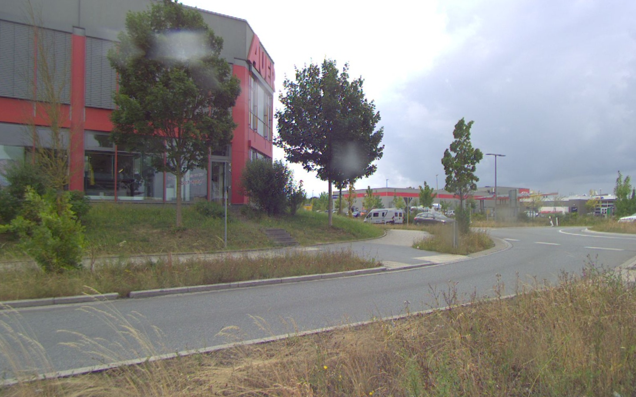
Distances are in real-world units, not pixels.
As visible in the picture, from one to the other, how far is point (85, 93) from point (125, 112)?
24.7 ft

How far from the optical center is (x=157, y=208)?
19.9 m

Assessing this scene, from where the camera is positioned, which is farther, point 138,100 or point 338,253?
point 138,100

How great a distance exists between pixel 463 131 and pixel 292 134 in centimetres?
984

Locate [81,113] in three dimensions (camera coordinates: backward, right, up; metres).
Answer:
(-20.86, -11.70, 4.06)

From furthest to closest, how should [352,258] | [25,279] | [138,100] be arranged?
[138,100], [352,258], [25,279]

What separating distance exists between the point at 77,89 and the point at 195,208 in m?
8.15

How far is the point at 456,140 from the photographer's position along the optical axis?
23265mm

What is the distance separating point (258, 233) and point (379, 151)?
24.0ft

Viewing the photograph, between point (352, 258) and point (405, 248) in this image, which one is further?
point (405, 248)

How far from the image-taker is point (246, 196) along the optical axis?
85.6 feet

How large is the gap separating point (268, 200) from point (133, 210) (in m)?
7.05

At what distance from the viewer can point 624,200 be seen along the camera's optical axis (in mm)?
56545

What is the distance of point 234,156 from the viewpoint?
25.0 m

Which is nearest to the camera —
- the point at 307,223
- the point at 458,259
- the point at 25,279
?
the point at 25,279

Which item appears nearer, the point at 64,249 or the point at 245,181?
the point at 64,249

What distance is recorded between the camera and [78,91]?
20821 millimetres

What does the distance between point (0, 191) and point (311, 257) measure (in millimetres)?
10270

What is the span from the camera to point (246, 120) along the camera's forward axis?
2612 centimetres

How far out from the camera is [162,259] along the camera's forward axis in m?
10.4

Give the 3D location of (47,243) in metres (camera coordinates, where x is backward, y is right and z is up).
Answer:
(-8.13, -5.25, -0.85)

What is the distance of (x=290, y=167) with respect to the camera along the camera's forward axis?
2335 cm

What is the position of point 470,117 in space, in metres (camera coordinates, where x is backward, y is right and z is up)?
(-22.97, 8.04, 4.10)
